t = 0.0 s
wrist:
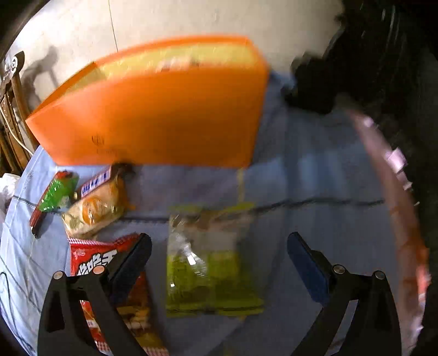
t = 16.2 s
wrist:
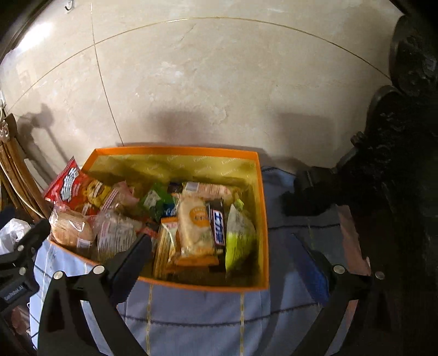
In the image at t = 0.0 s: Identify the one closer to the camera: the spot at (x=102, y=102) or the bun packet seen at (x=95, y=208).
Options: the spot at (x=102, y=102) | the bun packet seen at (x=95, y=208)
the spot at (x=102, y=102)

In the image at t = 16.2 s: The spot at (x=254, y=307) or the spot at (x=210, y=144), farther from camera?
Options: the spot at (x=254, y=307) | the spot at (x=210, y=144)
the spot at (x=210, y=144)

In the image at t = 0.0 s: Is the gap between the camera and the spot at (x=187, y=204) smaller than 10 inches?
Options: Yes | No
Yes

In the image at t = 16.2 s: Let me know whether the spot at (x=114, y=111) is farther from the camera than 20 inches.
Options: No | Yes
No

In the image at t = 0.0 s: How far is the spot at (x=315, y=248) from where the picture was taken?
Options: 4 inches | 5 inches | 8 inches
5 inches

